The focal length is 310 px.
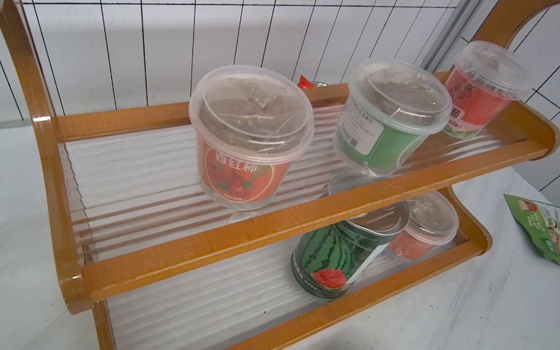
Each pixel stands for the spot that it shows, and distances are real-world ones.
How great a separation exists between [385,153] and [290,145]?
107mm

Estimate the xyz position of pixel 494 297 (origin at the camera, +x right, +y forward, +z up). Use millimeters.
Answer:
(272, 445, -151)

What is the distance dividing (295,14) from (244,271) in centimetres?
42.2

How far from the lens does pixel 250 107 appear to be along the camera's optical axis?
198 mm

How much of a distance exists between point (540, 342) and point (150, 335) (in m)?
0.462

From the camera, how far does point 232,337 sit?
301mm

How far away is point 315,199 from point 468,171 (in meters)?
0.161

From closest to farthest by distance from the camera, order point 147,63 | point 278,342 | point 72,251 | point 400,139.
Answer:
point 72,251
point 400,139
point 278,342
point 147,63

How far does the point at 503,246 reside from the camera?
515 millimetres

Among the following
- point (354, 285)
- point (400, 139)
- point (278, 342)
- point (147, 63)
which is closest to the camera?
point (400, 139)

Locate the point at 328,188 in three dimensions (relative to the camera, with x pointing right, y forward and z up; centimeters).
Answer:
(3.7, 26.5, -1.1)

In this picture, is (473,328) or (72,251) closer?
(72,251)

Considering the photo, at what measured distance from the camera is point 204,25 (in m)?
0.483

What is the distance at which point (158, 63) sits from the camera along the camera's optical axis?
0.477m

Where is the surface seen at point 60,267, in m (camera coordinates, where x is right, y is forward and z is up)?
(-0.110, 0.140, -0.043)

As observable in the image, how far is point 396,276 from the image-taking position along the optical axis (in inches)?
15.58

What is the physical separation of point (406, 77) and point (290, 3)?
34.3 cm

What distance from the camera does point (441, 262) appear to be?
1.408 ft

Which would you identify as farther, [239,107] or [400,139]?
[400,139]

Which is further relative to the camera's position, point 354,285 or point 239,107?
point 354,285

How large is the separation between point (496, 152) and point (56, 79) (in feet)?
1.720

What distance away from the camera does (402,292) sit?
385mm

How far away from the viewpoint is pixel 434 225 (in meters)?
0.381
